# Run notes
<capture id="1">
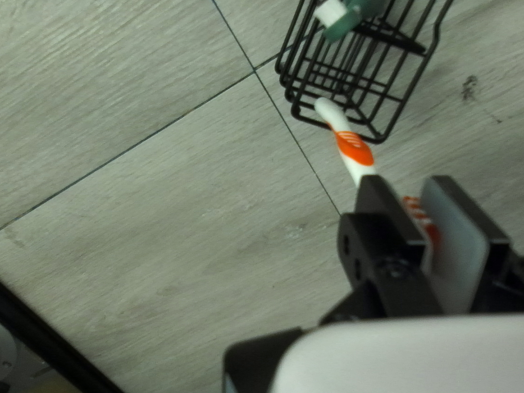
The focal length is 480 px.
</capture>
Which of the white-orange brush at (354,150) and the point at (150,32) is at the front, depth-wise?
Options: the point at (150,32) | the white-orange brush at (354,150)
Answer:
the white-orange brush at (354,150)
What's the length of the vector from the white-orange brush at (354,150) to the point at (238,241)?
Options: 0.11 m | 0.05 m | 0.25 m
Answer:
0.25 m
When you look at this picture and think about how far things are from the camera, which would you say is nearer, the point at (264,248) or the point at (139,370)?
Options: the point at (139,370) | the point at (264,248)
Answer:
the point at (264,248)
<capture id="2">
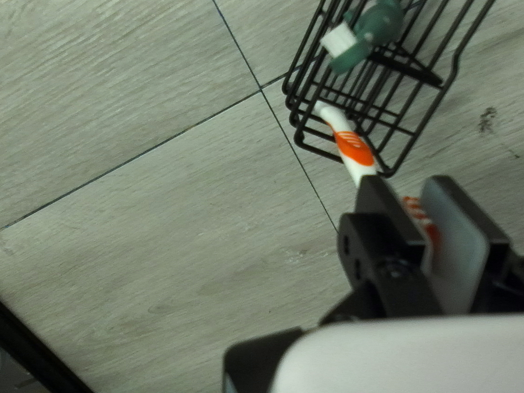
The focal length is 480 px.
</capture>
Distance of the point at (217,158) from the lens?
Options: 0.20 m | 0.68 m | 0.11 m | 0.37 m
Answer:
0.37 m
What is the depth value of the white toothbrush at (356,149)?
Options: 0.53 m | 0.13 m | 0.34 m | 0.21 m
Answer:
0.21 m
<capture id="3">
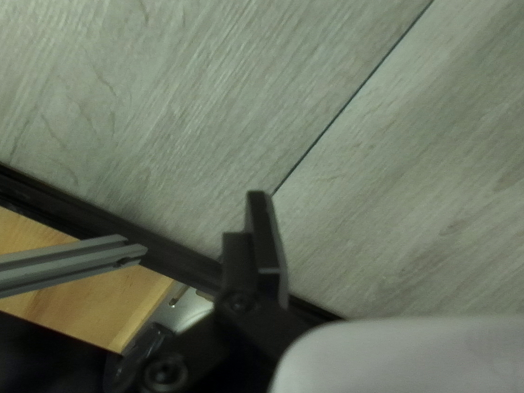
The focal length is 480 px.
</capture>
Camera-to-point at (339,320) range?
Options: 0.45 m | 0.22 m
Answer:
0.45 m
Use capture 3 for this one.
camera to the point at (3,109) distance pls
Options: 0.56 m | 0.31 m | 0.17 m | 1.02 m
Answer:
0.31 m
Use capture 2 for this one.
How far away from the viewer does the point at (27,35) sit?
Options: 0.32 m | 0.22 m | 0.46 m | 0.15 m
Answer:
0.32 m
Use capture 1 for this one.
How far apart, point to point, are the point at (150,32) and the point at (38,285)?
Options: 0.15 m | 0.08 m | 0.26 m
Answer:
0.26 m
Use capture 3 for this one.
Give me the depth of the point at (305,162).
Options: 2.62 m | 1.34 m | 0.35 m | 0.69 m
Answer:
0.35 m
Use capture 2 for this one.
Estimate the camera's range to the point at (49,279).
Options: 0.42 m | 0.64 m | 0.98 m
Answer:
0.42 m
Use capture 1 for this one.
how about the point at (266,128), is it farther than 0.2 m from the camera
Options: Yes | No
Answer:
Yes
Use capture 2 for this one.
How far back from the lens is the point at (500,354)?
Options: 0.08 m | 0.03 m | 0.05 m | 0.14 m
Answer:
0.08 m
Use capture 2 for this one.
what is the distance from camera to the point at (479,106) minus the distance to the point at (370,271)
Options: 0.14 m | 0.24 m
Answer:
0.24 m
